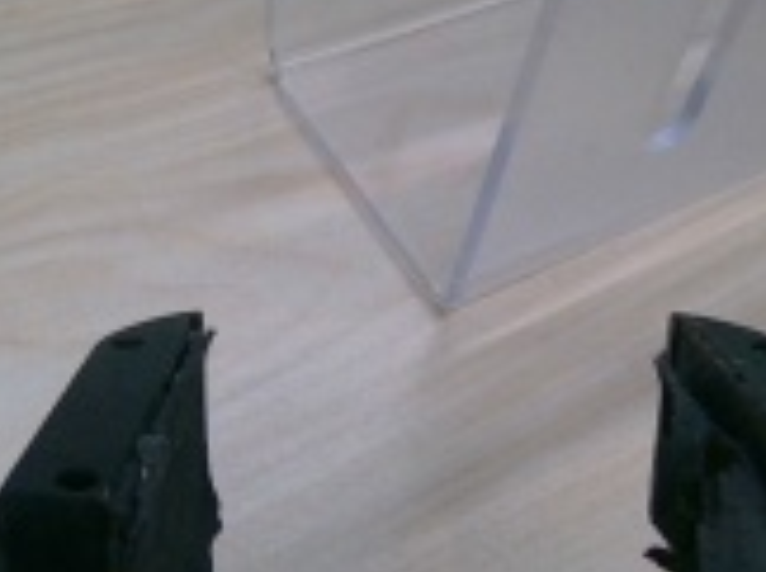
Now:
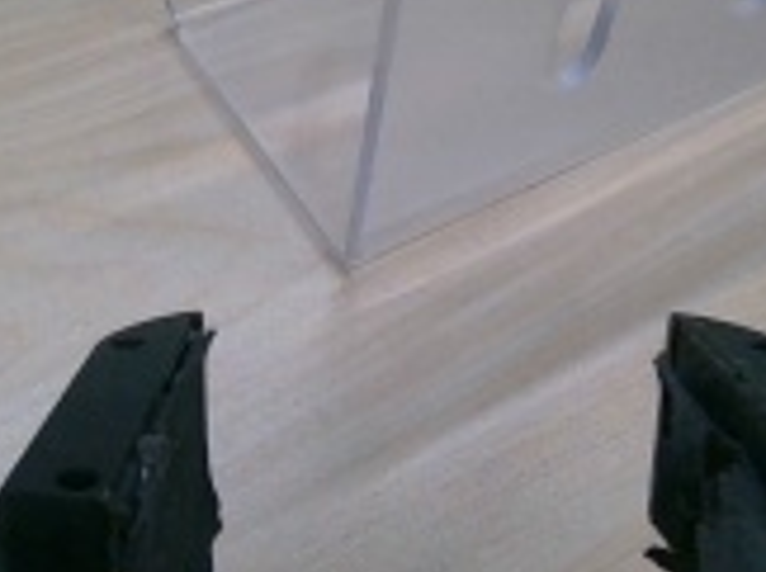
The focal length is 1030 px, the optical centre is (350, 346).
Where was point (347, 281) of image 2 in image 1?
[445, 318]
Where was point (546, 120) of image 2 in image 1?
[634, 172]
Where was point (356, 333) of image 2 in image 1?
[444, 361]
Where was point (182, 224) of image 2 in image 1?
[281, 252]
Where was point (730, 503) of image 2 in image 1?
on the gripper
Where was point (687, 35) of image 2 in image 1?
out of view
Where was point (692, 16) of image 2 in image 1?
out of view
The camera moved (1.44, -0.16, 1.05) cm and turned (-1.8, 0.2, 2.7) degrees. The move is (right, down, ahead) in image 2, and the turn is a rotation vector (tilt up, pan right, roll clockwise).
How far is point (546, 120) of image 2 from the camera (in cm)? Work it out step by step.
In image 1: (634, 172)
Lens distortion: small
With the camera's turn undone = (634, 172) rotated by (1.8, -0.2, -2.7) degrees = (623, 126)
Parallax in x = 623 − 546 = 77 px
Pixels from centre = 623 − 350 = 273 px
Depth = (focal length × move right − pixels from centre × move ahead) / parallax = (1030 × 1.44 − 273 × 1.05) / 77 = (1483.2 − 286.65) / 77 = 1196.55 / 77 = 15.5 cm
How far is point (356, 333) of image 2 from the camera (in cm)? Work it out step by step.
In image 1: (444, 361)
Lens distortion: small
With the camera's turn undone = (444, 361) rotated by (1.8, -0.2, -2.7) degrees = (440, 324)
Parallax in x = 440 − 356 = 84 px
Pixels from centre = 440 − 350 = 90 px
Depth = (focal length × move right − pixels from centre × move ahead) / parallax = (1030 × 1.44 − 90 × 1.05) / 84 = (1483.2 − 94.5) / 84 = 1388.7 / 84 = 16.5 cm
